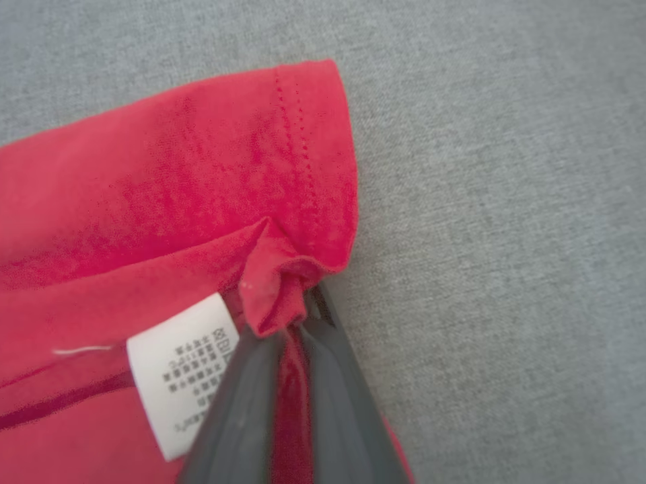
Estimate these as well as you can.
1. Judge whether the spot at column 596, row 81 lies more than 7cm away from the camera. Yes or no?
yes
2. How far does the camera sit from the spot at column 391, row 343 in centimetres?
The depth is 9.3cm.
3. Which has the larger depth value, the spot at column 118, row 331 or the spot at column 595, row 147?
The spot at column 595, row 147 is further.
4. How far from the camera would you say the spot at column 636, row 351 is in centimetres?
Approximately 9.3cm.
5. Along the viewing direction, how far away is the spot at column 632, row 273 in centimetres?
I'd say 9.7cm.
